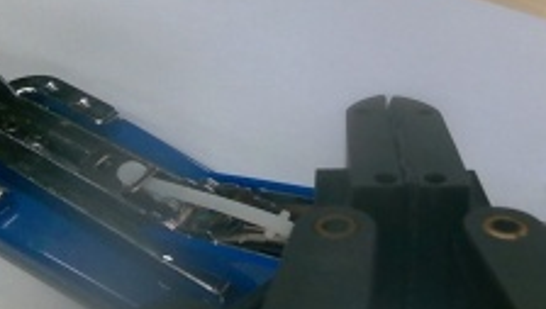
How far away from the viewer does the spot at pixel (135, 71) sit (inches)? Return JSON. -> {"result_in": 9.4}
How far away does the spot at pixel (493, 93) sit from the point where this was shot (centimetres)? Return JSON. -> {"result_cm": 21.8}
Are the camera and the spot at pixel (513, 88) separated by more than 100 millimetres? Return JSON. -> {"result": true}
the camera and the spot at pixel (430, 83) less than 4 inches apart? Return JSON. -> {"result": false}
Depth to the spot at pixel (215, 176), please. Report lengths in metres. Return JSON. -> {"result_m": 0.178}
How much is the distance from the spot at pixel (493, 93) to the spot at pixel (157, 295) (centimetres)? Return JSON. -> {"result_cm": 15.6}
